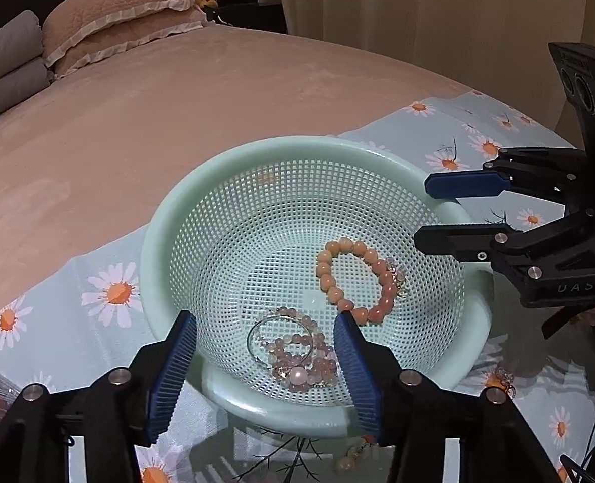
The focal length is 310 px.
Judge whether the surface at column 414, row 292 lies more than 20 inches away from the camera. (yes/no) no
The surface at column 284, row 412 or the surface at column 97, row 335: which one is farther away from the camera? Reply in plain English. Probably the surface at column 97, row 335.
ok so the surface at column 236, row 4 and the surface at column 107, row 227, which one is further away from the camera in this shot
Reply in plain English. The surface at column 236, row 4 is further away.
Hey, which is nearer the camera, the surface at column 58, row 101 or the surface at column 294, row 318? Reply in plain English. Going with the surface at column 294, row 318.
Roughly how far is the surface at column 284, row 412 from the surface at column 58, row 101 in the actual scene (inches)? Reply in plain English. Close to 34.5 inches.
